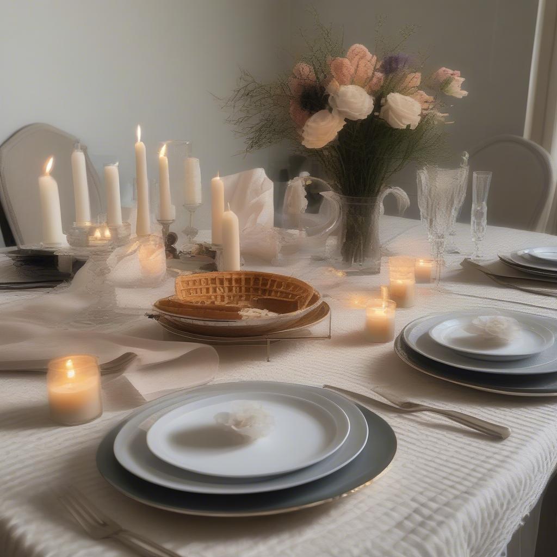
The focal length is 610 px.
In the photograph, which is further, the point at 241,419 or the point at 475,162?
the point at 475,162

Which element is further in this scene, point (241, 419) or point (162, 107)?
point (162, 107)

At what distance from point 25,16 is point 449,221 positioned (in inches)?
78.0

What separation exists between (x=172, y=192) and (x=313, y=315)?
62.3 inches

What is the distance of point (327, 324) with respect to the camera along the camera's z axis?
3.13ft

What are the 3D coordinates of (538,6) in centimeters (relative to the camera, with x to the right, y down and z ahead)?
(112, -117, 263)

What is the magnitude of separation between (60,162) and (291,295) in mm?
1868

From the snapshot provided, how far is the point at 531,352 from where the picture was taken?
2.44ft

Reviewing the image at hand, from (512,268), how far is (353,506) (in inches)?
37.4

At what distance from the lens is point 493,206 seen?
244cm

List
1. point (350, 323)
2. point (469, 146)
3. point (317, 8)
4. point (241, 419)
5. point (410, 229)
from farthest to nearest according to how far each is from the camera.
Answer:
point (317, 8), point (469, 146), point (410, 229), point (350, 323), point (241, 419)

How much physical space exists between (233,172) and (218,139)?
214 millimetres

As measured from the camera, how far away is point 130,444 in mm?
530

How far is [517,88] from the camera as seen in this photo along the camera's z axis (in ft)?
9.07

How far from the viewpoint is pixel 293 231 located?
4.44ft

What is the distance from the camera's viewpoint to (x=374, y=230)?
1271 millimetres

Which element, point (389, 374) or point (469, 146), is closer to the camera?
point (389, 374)

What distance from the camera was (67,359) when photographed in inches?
25.4

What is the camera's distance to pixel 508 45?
275 centimetres

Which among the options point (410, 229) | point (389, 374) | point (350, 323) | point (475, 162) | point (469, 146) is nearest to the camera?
point (389, 374)

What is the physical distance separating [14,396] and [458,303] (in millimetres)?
729

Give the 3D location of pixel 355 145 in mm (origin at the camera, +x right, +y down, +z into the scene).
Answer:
(152, -263, 1208)

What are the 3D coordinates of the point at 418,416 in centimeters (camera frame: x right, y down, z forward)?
(15, 15, 65)
